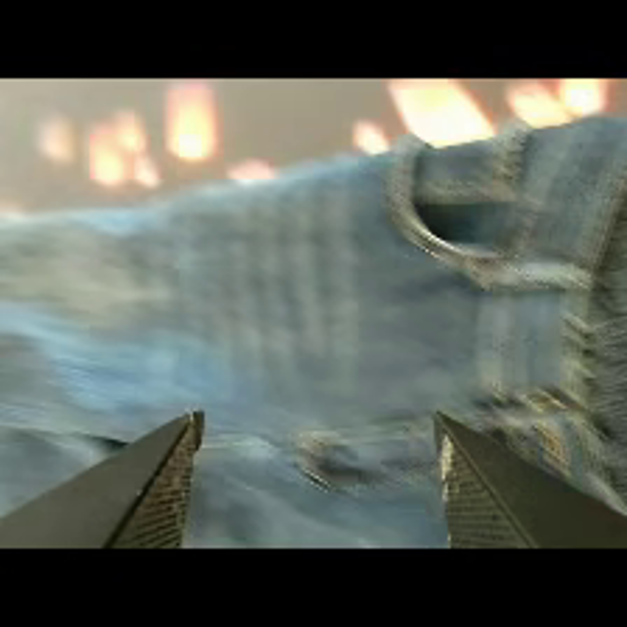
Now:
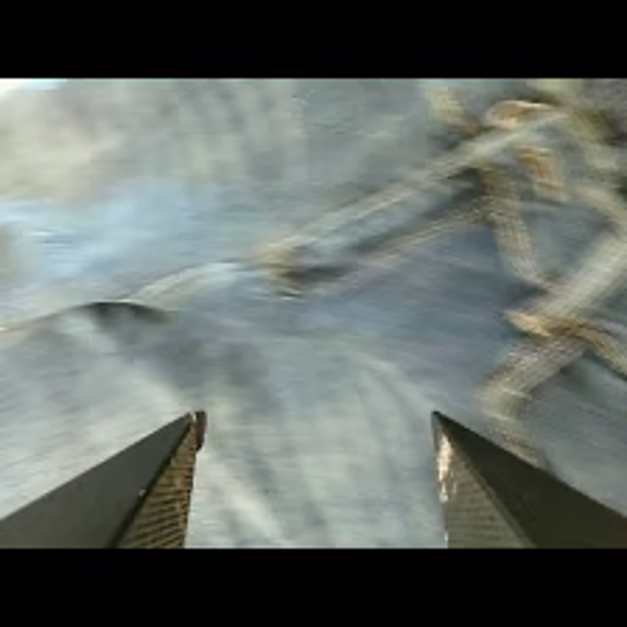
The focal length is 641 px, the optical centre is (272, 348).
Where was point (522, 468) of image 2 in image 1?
on the gripper
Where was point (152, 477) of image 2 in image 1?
on the gripper
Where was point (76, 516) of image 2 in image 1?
on the gripper
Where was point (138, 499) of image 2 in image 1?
on the gripper
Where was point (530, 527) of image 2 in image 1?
on the gripper
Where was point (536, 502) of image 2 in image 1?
on the gripper
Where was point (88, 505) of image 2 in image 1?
on the gripper
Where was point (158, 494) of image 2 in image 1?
on the gripper
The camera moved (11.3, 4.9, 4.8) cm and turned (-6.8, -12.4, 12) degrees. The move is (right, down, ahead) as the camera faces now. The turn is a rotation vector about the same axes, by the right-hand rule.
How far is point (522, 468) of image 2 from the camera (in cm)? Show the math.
In image 1: it moves with the camera, so can't triangulate
Estimated depth ≈ 13.6 cm
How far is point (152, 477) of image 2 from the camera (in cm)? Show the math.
In image 1: it moves with the camera, so can't triangulate
Estimated depth ≈ 13.8 cm
